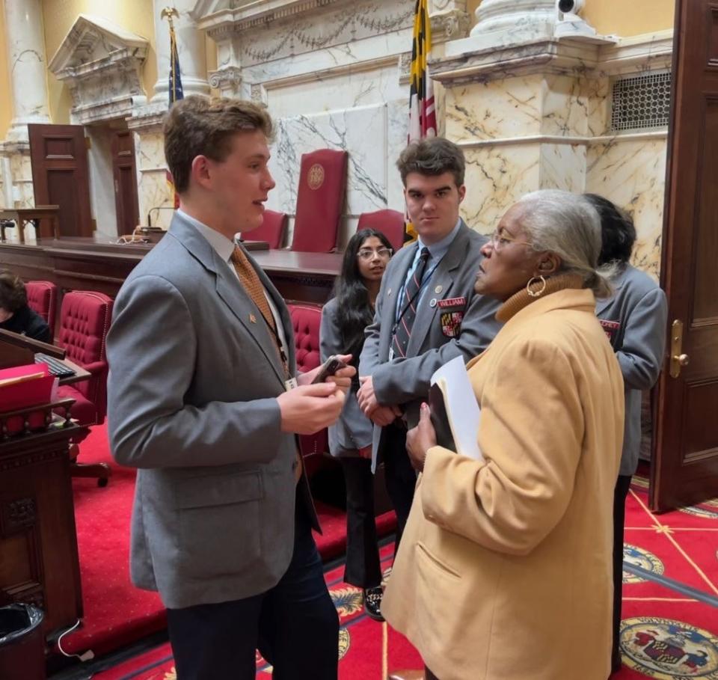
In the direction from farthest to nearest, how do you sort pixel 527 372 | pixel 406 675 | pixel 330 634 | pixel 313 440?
pixel 313 440 > pixel 406 675 > pixel 330 634 > pixel 527 372

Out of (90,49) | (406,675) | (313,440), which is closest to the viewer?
(406,675)

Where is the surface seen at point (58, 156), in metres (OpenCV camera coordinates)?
(-4.77, -2.91, 11.38)

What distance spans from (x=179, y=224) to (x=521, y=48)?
11.5 feet

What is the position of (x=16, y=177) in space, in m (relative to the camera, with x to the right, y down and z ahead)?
(-5.76, -2.73, 12.06)

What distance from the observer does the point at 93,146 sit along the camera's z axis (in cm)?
1173

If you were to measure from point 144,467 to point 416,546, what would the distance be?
1.90 ft

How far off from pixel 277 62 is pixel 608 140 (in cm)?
466

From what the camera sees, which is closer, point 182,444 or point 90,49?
point 182,444

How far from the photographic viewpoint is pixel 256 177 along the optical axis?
4.55 feet

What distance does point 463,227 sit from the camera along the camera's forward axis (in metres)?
2.20

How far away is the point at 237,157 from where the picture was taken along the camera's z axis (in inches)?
53.4

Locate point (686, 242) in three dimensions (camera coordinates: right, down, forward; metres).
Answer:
(1.51, -0.45, 3.30)

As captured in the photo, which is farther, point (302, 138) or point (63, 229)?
point (63, 229)

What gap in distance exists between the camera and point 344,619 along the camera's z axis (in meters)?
2.62

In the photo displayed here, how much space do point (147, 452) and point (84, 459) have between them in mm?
3443

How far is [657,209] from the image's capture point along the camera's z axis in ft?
14.3

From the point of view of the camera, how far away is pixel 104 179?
11.8 m

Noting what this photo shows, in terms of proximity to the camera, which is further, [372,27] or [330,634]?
[372,27]

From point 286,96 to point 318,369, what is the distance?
281 inches

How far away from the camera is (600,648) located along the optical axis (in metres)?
1.37

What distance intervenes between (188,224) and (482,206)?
362 centimetres

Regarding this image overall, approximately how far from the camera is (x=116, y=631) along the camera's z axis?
2.50 meters
